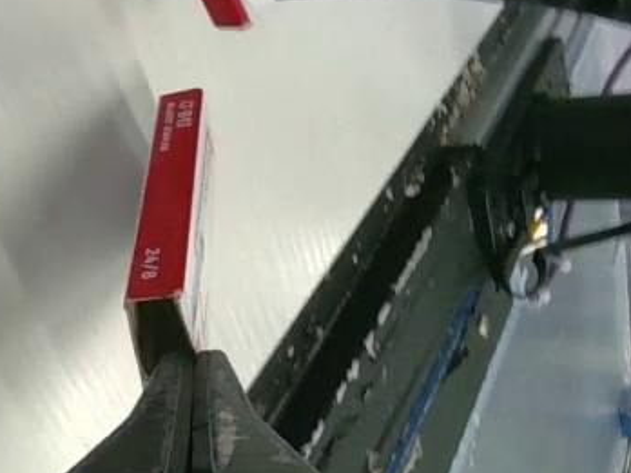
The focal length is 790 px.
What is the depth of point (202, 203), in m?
0.169
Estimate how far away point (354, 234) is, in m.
0.307
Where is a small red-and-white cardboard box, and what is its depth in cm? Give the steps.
Location: (167, 299)
Opposite edges: (137, 232), (202, 234)
Size in pixels = sqrt((202 - 137)^2 + (234 - 232)^2) = 65 px
Real size ≈ 1.2 cm
Depth = focal length * real size / size in pixels = 790 * 1.2 / 65 = 14.6 cm
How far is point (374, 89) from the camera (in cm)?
30.7
